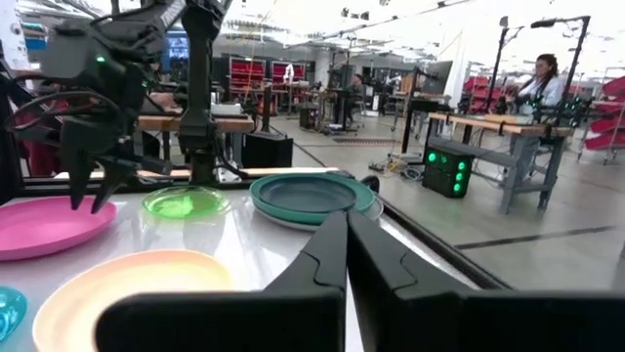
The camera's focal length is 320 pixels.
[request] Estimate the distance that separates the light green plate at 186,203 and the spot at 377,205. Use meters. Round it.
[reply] 0.4 m
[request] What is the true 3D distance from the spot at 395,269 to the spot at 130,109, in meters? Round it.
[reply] 0.5 m
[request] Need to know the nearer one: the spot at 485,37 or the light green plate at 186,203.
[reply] the light green plate at 186,203
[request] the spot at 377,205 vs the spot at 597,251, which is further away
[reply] the spot at 597,251
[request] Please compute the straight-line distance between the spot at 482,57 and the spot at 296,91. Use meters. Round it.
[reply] 3.1 m
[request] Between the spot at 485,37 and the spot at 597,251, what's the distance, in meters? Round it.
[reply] 3.8 m
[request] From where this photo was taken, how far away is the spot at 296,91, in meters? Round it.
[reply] 5.6 m
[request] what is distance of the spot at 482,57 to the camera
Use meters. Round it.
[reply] 5.0 m
